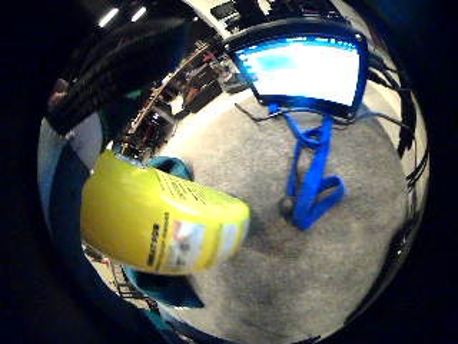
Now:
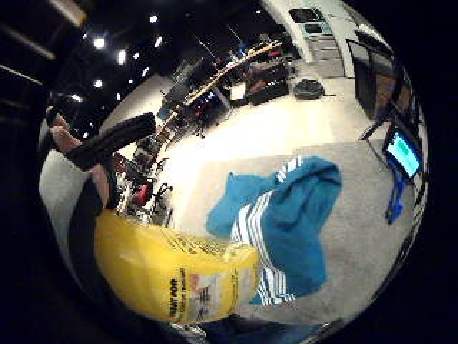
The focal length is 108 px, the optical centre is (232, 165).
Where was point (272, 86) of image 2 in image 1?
[206, 88]
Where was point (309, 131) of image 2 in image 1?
hidden
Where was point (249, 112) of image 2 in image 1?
[191, 121]
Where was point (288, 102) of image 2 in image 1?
[222, 100]
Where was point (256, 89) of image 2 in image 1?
[191, 97]
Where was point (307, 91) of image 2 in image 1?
[235, 83]
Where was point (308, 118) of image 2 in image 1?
hidden
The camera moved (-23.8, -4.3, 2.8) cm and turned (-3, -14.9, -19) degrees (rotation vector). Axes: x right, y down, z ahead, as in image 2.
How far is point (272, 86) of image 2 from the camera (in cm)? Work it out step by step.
Same point in image 1: (206, 88)
Lens distortion: too large to triangulate
Depth by eye ~ 120.0 cm
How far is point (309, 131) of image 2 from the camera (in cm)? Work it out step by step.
Same point in image 1: hidden, so can't triangulate
Depth by eye ~ 82.6 cm
